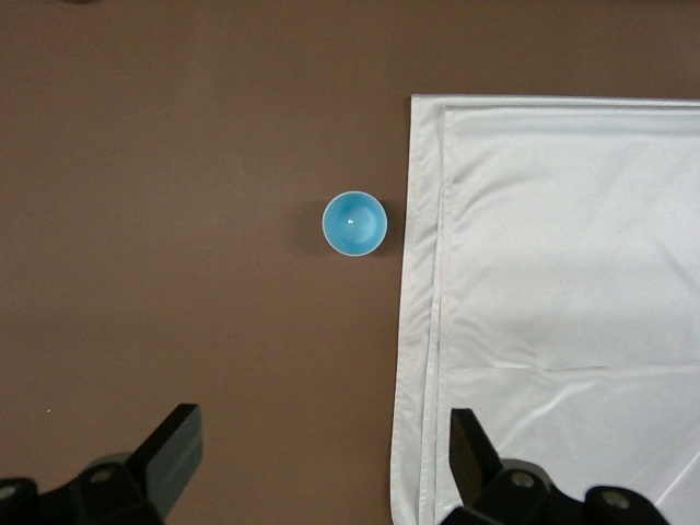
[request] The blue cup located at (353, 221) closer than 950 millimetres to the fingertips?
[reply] yes
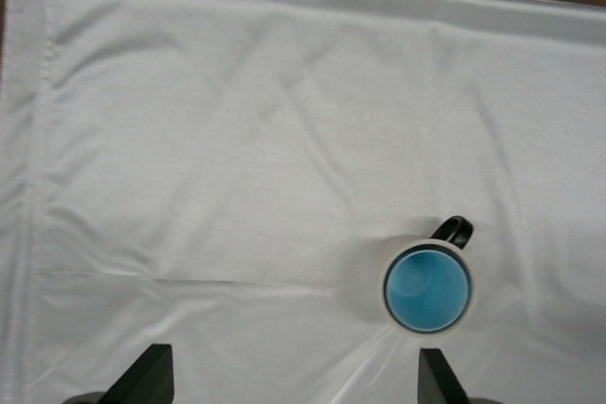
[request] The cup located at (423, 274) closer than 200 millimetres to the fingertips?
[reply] no
